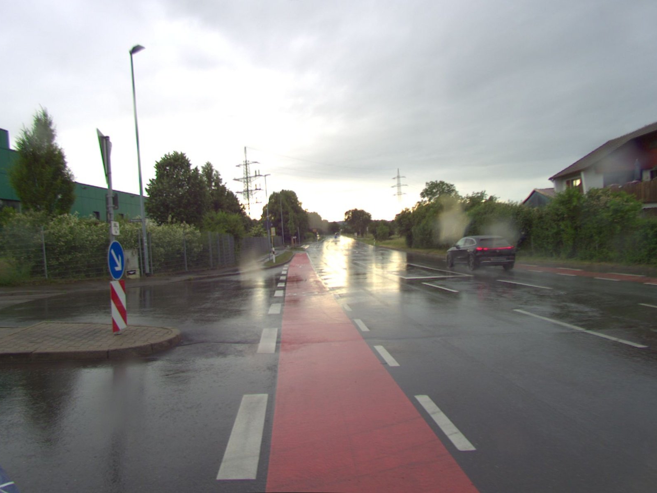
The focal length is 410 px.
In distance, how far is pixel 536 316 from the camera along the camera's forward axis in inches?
321

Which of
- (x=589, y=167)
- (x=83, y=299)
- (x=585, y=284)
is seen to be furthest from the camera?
(x=589, y=167)

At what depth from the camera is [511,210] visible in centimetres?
2669

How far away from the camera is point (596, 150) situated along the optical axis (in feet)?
116

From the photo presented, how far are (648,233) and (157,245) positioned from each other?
21.8 meters

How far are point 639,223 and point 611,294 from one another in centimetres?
328

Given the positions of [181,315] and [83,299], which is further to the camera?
[181,315]

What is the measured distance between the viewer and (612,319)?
63.6ft

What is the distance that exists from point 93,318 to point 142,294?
2.19m

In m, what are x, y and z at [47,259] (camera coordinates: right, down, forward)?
(-11.52, 0.52, 15.94)

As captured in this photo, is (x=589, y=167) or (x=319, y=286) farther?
(x=589, y=167)

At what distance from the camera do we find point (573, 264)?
20.3 m

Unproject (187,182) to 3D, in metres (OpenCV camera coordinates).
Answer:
(-9.18, -4.00, 25.81)

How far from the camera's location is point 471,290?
12.4 m

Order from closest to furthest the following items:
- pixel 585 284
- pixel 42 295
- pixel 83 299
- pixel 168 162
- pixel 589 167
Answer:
pixel 42 295 < pixel 83 299 < pixel 585 284 < pixel 168 162 < pixel 589 167

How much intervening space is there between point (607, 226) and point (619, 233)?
2.21 ft

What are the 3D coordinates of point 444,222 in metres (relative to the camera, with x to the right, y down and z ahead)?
(10.54, -2.15, 38.50)

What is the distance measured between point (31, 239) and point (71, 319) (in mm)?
3463

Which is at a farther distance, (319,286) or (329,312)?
(319,286)

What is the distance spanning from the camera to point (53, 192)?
17456 mm

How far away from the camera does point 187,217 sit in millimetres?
26418

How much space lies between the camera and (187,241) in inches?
836

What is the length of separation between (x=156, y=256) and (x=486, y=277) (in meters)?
14.9
